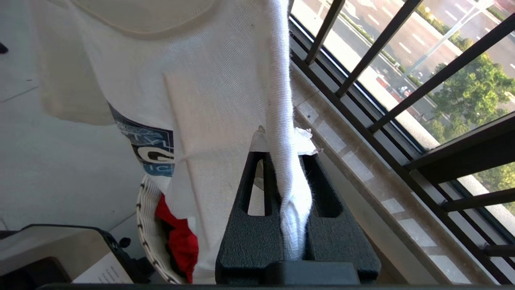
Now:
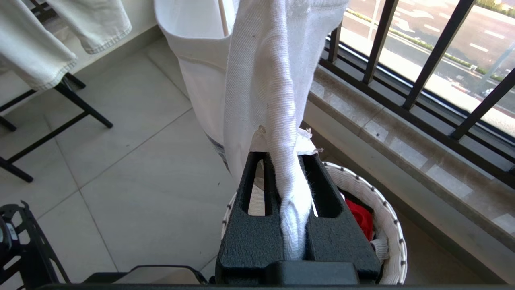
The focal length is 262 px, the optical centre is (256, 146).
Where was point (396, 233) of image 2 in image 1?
hidden
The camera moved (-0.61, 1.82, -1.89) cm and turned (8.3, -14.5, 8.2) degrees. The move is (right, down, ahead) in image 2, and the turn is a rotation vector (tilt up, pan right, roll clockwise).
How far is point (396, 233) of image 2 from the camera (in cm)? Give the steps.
Same point in image 1: hidden, so can't triangulate
Depth by eye ≈ 54.4 cm
